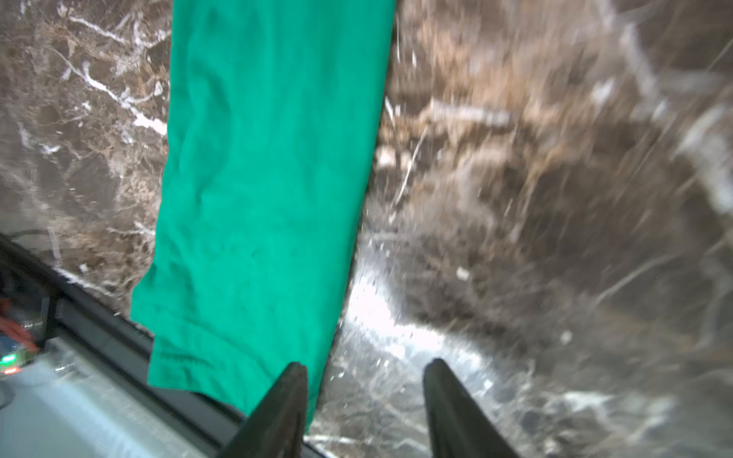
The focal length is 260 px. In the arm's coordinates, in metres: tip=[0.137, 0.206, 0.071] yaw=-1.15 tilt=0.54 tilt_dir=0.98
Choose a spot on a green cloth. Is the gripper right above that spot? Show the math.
Green cloth: pixel (278, 69)
Where the gripper would land: (398, 316)
Gap right in the picture ~ -0.082 m
Gap up in the picture ~ 0.148 m
Picture right, in the arm's axes = (cos(yaw), sin(yaw)) = (cos(-1.15), sin(-1.15)) = (0.408, -0.913)
Picture up, in the arm's axes = (-sin(yaw), cos(yaw)) = (0.913, 0.408)
Move = gap right * picture right + gap up * picture up = -0.082 * (0.408, -0.913) + 0.148 * (0.913, 0.408) = (0.102, 0.135) m
Target = tip + move = (0.137, 0.206) + (0.102, 0.135) = (0.239, 0.341) m
Distance to move = sqrt(0.102**2 + 0.135**2) = 0.169 m
Lined up (within 0.02 m)? 0.169 >= 0.02, so no
